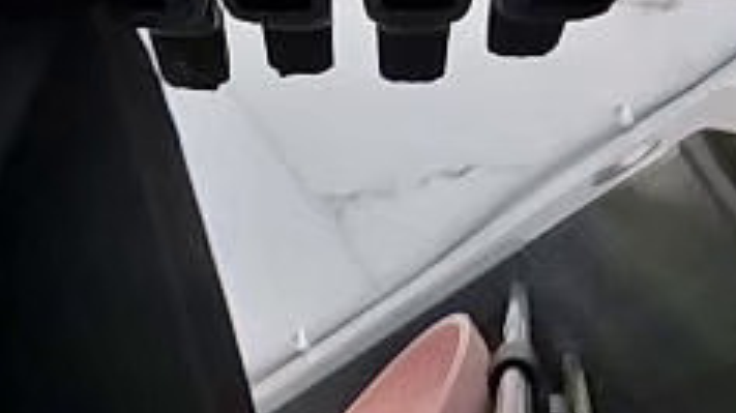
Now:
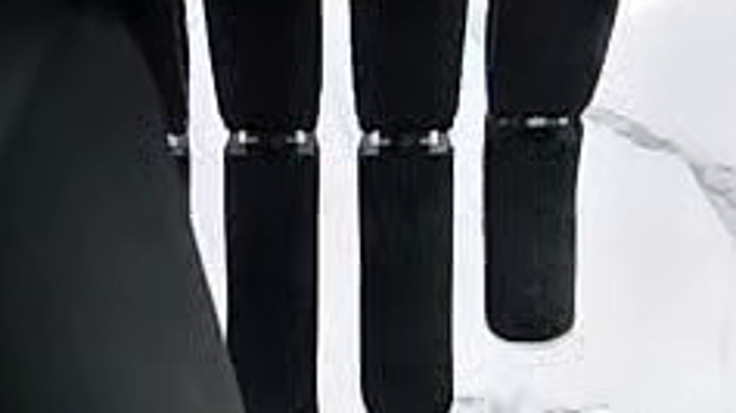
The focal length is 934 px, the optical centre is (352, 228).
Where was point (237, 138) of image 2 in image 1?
out of view
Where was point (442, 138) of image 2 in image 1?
out of view
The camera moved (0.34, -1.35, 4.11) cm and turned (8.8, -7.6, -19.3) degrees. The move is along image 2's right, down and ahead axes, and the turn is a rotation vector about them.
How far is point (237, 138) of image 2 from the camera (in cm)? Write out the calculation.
Match in image 1: out of view, so can't triangulate
Depth ~ 13.4 cm
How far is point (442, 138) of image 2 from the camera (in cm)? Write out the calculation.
Match in image 1: out of view, so can't triangulate
Depth ~ 13.6 cm
